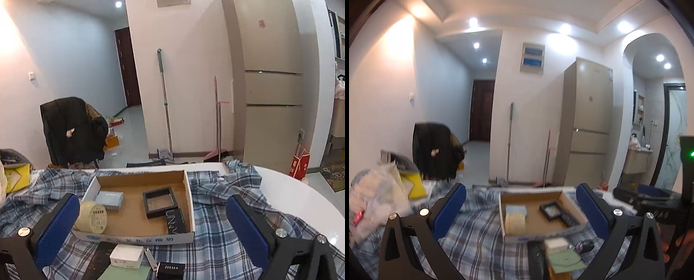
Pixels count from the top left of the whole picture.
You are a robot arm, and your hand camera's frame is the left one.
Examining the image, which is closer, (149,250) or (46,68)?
(149,250)

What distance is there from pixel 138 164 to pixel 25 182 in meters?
1.52

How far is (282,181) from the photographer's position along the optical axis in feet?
1.32

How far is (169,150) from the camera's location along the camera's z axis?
6.293ft

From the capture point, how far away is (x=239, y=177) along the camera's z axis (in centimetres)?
40.0

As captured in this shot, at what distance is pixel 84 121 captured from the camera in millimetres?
1421

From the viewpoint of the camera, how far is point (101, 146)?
1.63m

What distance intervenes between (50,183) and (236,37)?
1459mm

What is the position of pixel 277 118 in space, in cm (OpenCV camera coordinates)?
(82.4, -17.5, 118.1)

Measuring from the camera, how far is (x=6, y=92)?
1.13 meters

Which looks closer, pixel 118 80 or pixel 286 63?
pixel 286 63

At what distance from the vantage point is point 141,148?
7.558ft

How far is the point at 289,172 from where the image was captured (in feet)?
4.46

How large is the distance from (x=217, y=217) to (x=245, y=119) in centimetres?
108.6

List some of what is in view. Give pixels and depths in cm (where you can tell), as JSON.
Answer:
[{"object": "beige refrigerator", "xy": [268, 69], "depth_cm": 104.2}, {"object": "pale blue box", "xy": [110, 200], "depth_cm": 37.1}, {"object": "plaid cloth", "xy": [223, 261], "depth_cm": 23.6}, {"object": "white box", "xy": [127, 257], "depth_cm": 22.8}, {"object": "tape roll", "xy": [92, 216], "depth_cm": 27.9}, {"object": "white round counter", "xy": [308, 205]}]

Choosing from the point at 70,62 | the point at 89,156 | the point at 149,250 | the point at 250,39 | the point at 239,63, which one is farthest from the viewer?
the point at 70,62

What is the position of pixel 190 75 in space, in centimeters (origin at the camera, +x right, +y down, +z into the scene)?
(18.5, -62.5, 159.5)

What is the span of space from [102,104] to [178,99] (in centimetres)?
216.5
